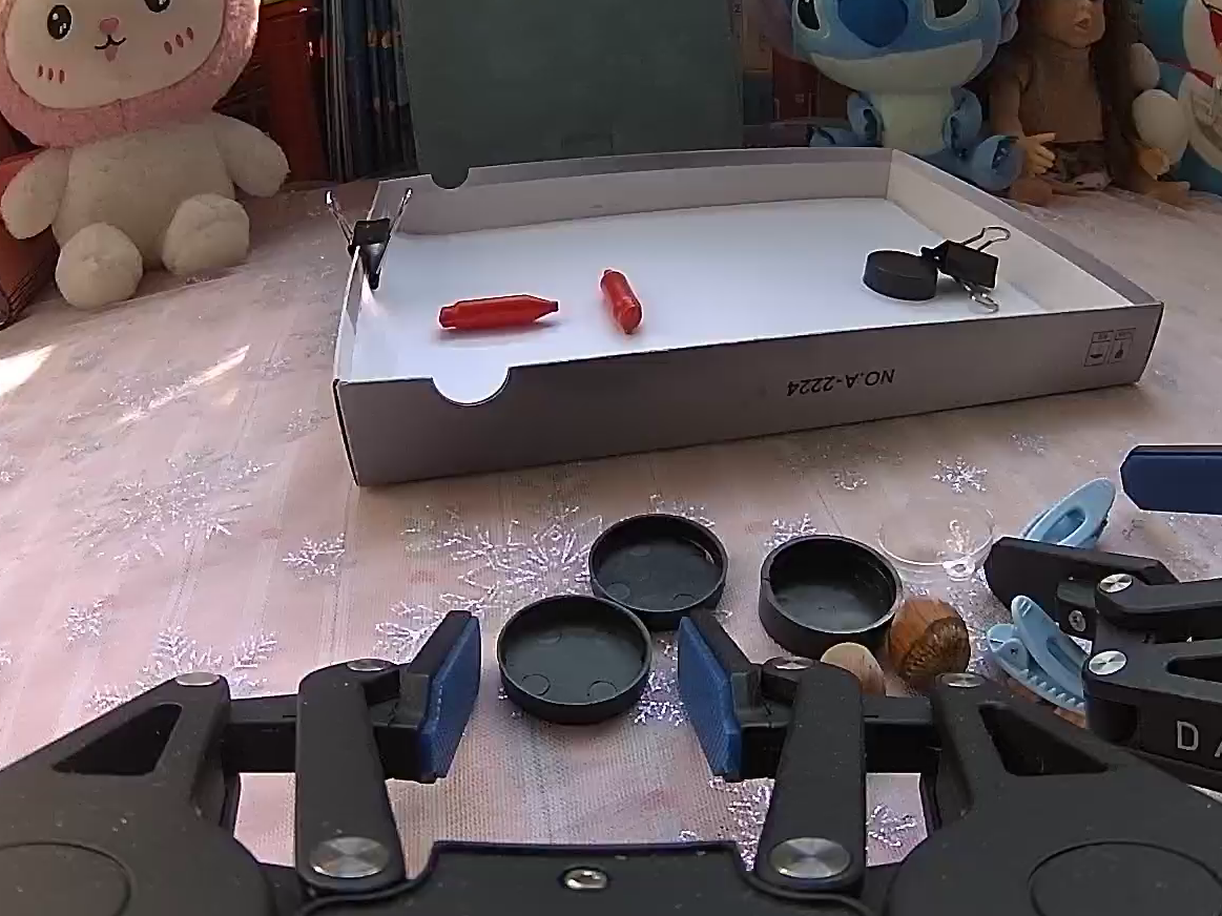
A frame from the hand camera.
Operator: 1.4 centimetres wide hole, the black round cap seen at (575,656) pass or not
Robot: No
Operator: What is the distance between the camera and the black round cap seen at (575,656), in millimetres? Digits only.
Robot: 168
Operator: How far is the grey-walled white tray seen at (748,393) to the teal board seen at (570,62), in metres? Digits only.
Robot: 0.326
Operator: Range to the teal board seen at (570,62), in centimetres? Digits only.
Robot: 45.5
